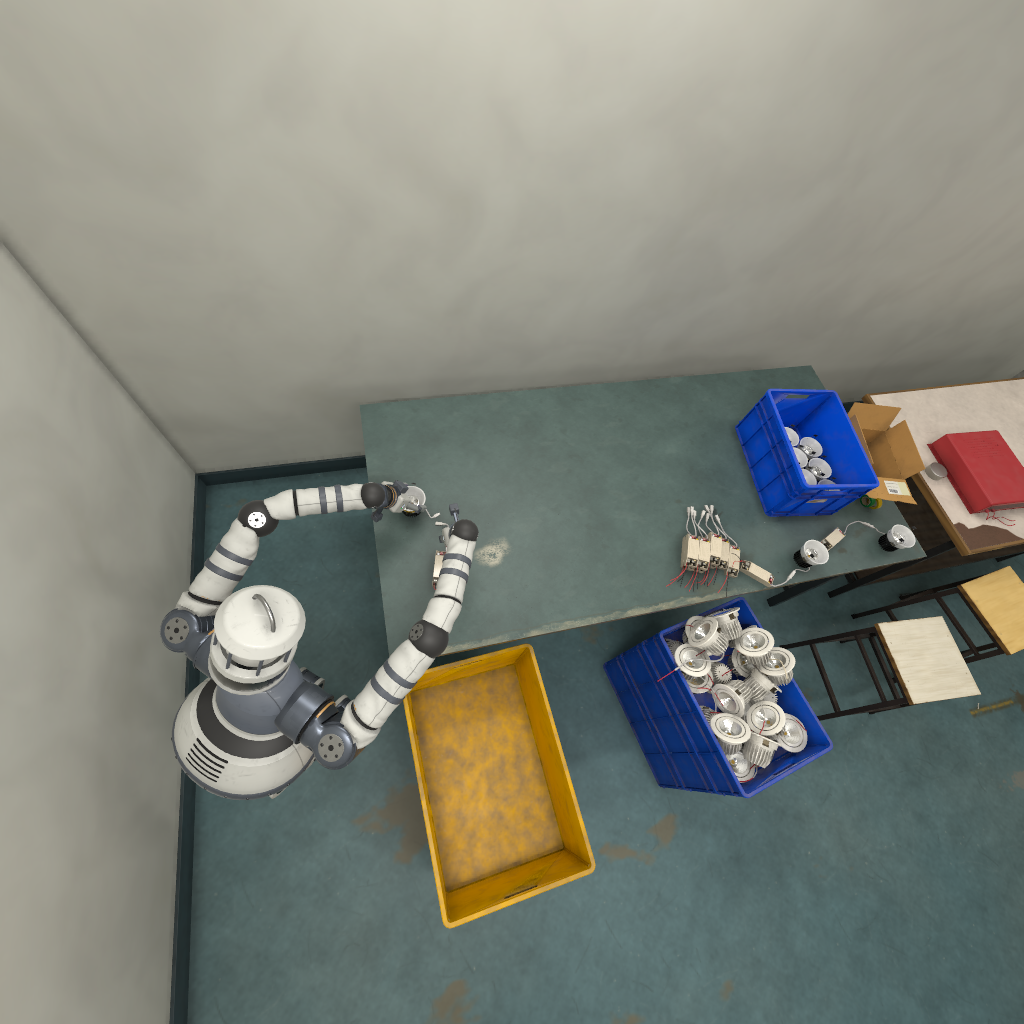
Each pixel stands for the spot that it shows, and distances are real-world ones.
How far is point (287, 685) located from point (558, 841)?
1.01m

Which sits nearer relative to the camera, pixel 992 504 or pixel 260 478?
pixel 992 504

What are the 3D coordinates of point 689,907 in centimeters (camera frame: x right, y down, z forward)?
(67.7, 150.8, 189.2)

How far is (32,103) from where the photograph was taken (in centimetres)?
104.3

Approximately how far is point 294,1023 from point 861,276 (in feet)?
11.35

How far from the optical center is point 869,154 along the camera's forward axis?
1.59 meters

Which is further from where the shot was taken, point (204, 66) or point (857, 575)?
point (857, 575)

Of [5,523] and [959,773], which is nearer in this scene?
[5,523]

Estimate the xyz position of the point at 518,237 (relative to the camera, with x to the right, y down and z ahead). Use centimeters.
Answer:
(2.1, -87.1, 157.4)

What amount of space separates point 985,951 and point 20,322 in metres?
3.92

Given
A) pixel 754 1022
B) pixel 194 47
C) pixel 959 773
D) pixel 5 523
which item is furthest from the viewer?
pixel 959 773

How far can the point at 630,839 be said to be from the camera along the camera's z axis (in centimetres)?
196.5

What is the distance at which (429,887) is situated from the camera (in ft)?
5.93

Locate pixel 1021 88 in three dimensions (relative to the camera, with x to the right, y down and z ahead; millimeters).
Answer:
(1541, -1281, 1501)

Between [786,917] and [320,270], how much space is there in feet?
9.41

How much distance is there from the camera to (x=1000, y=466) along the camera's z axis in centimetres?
198.8

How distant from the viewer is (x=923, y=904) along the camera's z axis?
200.8 centimetres

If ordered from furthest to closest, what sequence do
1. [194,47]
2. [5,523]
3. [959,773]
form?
[959,773]
[5,523]
[194,47]

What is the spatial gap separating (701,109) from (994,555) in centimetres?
271.9

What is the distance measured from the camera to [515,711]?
1691 mm

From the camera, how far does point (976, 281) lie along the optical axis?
2.30 meters

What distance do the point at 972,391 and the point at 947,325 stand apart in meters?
0.52

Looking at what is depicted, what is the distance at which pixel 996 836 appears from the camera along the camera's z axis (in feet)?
7.10
